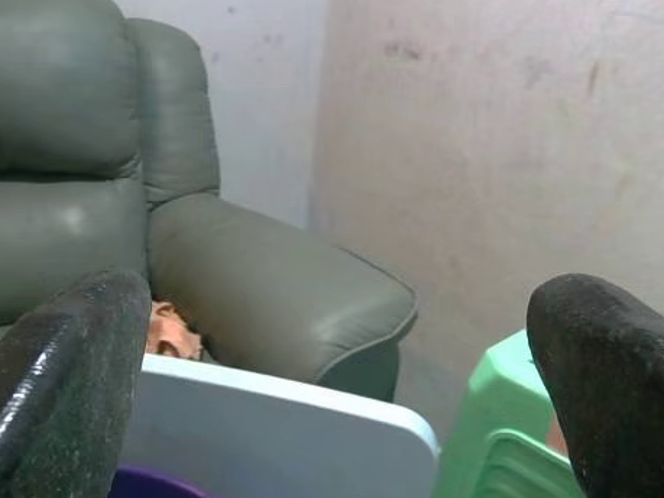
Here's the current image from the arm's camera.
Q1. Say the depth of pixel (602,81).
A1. 34.7 in

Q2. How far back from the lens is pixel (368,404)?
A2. 18.0 in

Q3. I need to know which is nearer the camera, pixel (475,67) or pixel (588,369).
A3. pixel (588,369)

